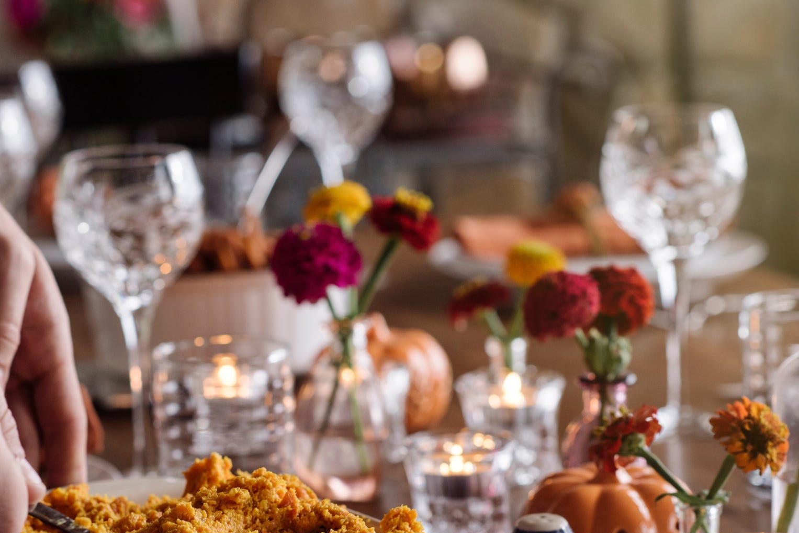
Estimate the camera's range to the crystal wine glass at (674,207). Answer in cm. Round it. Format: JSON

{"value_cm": 106}

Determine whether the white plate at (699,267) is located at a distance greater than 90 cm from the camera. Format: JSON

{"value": true}

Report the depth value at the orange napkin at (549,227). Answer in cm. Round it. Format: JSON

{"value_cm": 144}

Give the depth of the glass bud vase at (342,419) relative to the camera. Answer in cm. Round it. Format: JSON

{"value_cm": 96}

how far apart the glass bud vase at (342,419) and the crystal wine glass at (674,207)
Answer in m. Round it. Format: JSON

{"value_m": 0.27}

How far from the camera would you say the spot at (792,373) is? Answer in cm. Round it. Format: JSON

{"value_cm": 83}

